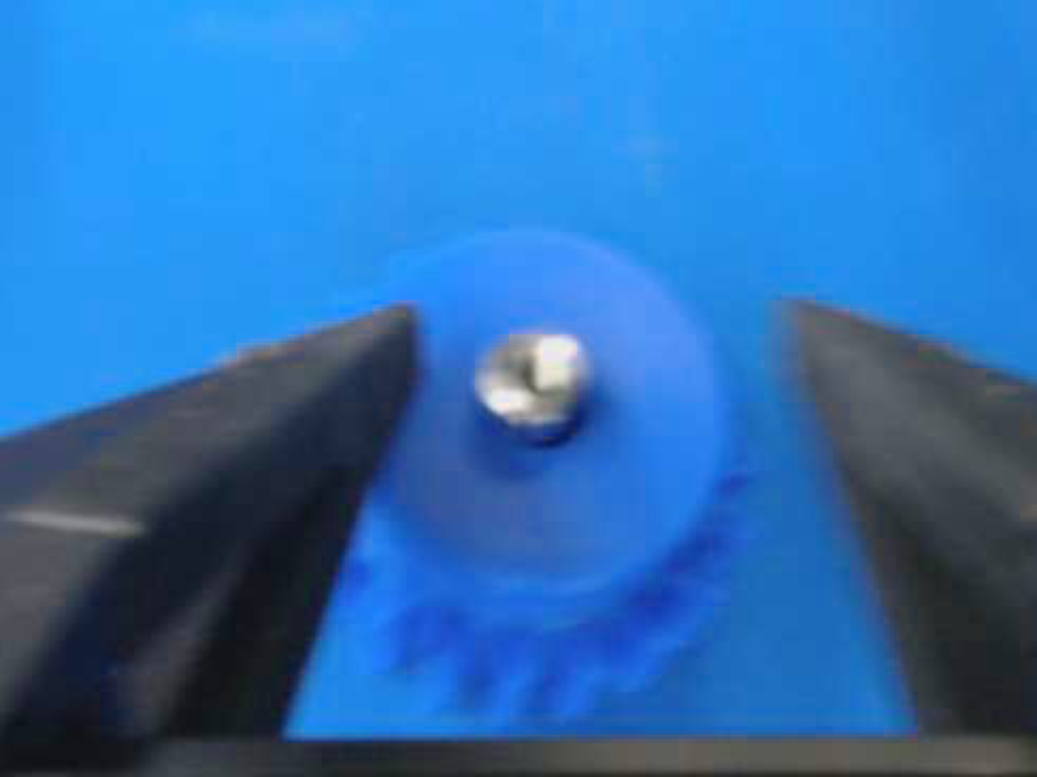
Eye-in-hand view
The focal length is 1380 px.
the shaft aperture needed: 13 millimeters
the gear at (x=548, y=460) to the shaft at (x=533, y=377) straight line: 11 millimeters
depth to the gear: 165 millimeters
